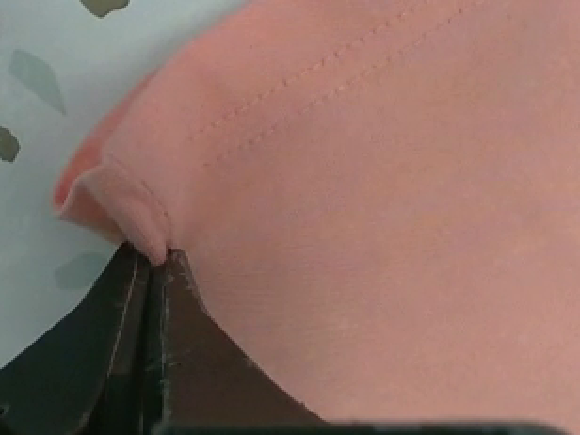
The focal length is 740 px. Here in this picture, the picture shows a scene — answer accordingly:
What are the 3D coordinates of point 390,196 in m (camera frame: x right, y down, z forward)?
(0.021, -0.005, 0.157)

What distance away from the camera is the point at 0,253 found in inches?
5.72

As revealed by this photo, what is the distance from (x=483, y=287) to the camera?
167 mm

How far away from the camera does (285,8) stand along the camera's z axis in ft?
0.471

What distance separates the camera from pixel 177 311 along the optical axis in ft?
0.347

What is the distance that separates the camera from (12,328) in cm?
15.0

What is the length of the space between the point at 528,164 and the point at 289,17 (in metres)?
0.059

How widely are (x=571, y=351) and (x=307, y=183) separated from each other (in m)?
0.072

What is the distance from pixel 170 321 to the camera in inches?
4.02

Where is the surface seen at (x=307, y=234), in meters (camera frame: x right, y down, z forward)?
(0.003, 0.003, 0.157)

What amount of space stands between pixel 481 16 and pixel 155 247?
0.264ft

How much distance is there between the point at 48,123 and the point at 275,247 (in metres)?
0.053

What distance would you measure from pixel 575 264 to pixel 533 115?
35 millimetres

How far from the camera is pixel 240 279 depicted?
0.514 feet

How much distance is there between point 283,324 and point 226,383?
3.08 inches

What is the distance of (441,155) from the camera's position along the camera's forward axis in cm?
15.7

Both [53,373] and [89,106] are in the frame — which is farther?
[89,106]

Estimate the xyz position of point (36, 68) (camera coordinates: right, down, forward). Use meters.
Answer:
(-0.050, -0.029, 0.137)

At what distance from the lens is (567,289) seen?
0.559 feet

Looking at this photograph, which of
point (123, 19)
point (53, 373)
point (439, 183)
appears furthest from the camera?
point (439, 183)

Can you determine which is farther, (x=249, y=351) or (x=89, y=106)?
(x=249, y=351)

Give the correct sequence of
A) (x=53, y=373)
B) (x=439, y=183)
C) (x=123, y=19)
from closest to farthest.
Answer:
(x=53, y=373)
(x=123, y=19)
(x=439, y=183)

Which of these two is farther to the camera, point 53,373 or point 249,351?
point 249,351
